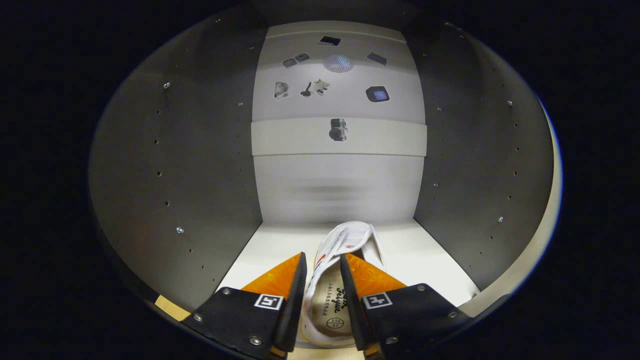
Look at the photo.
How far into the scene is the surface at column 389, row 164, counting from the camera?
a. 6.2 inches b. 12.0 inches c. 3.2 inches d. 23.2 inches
b

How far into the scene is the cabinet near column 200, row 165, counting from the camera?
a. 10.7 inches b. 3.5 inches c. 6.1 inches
c

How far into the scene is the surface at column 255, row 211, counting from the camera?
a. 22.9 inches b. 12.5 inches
b

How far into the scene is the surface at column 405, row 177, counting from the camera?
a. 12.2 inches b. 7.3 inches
a

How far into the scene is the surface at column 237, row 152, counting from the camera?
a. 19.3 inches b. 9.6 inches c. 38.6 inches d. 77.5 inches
b

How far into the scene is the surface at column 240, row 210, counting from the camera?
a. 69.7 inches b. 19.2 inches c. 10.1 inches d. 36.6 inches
c

